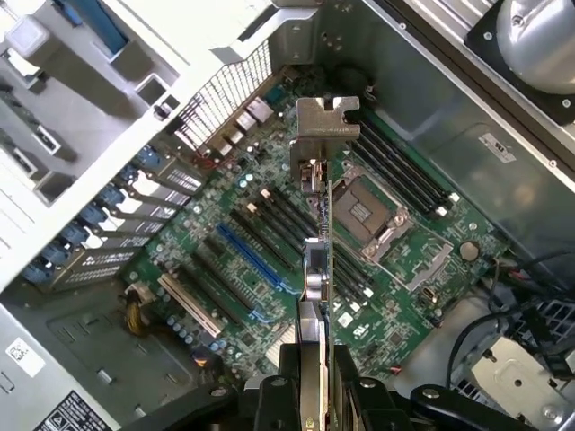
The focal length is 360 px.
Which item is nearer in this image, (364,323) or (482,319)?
(482,319)

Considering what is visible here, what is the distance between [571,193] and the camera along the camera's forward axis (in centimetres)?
23.5

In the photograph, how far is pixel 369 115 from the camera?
0.390 m

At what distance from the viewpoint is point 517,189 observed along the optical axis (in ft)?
0.959

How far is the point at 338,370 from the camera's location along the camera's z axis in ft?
0.365

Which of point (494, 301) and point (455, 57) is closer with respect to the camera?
point (455, 57)

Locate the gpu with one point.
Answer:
[314,270]

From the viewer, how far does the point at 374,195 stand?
15.06 inches

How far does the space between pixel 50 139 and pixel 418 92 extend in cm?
38.1

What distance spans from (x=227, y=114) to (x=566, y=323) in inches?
14.69

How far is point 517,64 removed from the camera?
39.6 centimetres

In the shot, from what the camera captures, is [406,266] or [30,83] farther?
[30,83]

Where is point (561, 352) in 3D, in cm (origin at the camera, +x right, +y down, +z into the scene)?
(22.6, 11.0, 28.9)

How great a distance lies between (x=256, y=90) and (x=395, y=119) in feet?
0.492

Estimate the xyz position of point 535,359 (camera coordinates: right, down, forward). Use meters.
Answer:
(0.215, 0.121, 0.302)

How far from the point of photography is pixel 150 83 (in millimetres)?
381

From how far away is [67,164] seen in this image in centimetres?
40.8

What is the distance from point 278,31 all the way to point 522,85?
0.311 m
